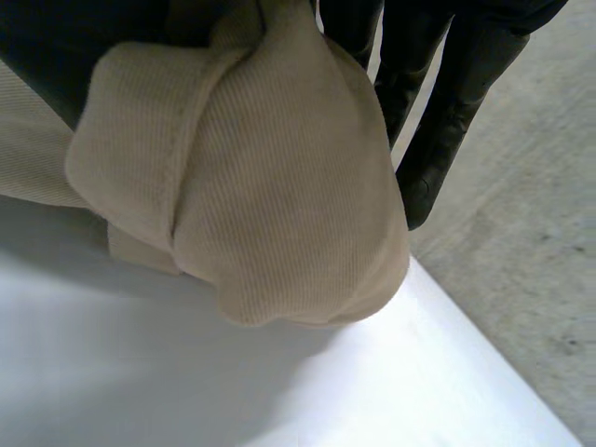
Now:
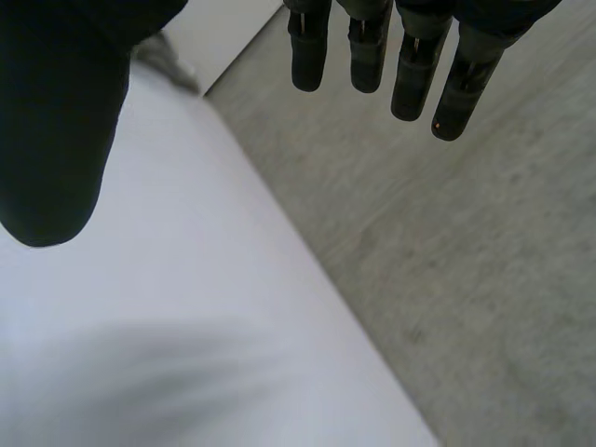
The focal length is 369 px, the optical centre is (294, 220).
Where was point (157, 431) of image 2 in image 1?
out of view
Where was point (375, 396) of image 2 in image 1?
[544, 432]
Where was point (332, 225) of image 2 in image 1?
[430, 212]
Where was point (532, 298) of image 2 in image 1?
out of view
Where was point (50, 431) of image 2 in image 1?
out of view
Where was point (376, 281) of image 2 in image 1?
[499, 276]
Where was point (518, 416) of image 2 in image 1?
out of view
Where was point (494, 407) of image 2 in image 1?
out of view
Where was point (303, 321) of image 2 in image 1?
[435, 333]
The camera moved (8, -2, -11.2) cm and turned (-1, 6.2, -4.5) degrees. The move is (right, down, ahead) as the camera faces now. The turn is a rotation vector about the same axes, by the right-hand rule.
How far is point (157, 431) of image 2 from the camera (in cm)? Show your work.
Same point in image 1: out of view, so can't triangulate
Depth by eye: about 23.0 cm
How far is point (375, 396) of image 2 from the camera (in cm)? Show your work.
Same point in image 1: (544, 432)
Lens distortion: small
With the camera's turn undone = (544, 432) rotated by (1, -6.2, 4.5) degrees = (472, 427)
Parallax in x = 472 - 375 = 97 px
Pixels from centre = 472 - 294 = 178 px
Depth = (focal length * move right - pixels from centre * move ahead) / parallax = (369 * 8 - 178 * (-11.2)) / 97 = (2952 - (-1993.6)) / 97 = 4945.6 / 97 = 51.0 cm
